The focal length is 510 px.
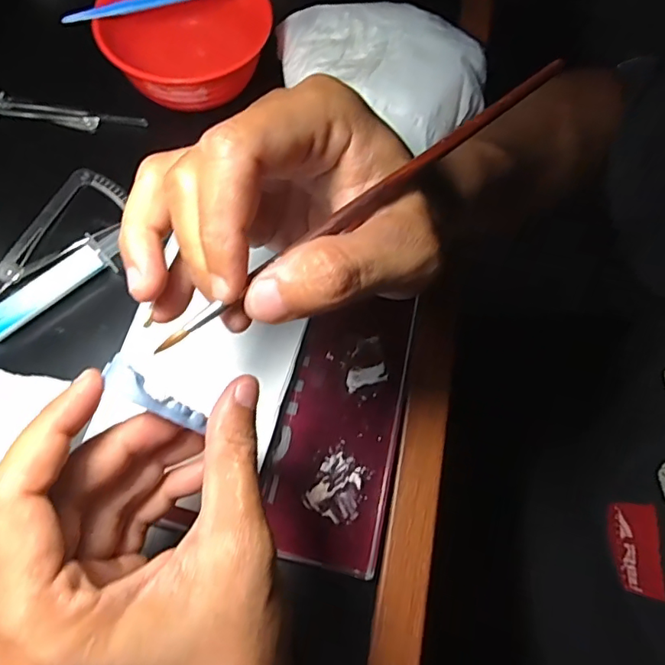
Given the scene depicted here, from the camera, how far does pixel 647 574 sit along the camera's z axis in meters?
0.299

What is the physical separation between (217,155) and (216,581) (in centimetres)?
13.0

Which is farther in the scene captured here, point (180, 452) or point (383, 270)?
point (180, 452)

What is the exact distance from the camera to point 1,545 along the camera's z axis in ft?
0.463

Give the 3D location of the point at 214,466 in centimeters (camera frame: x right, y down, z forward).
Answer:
(-4.2, 4.7, 18.3)

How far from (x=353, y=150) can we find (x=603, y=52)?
80.2 cm

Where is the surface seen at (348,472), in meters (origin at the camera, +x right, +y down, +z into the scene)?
(0.008, 0.071, 0.267)

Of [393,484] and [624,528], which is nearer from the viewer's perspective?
[393,484]

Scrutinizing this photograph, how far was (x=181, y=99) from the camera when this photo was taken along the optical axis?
1.033 ft

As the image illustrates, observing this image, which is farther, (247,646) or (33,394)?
(33,394)

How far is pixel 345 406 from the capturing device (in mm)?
279

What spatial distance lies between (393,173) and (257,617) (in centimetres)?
14.9

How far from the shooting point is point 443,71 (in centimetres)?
32.7

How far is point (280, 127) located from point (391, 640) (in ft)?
0.772

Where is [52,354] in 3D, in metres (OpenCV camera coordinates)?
(-0.159, 0.012, 0.284)

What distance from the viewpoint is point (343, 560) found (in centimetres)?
25.7

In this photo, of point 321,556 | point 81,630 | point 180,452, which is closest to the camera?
point 81,630

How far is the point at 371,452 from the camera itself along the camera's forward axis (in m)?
0.272

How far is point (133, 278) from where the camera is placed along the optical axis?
172 millimetres

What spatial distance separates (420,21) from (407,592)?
350 millimetres

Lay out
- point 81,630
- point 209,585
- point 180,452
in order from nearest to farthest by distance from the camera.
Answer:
point 81,630
point 209,585
point 180,452

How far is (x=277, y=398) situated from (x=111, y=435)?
101 millimetres

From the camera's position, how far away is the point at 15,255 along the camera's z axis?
29.8 centimetres
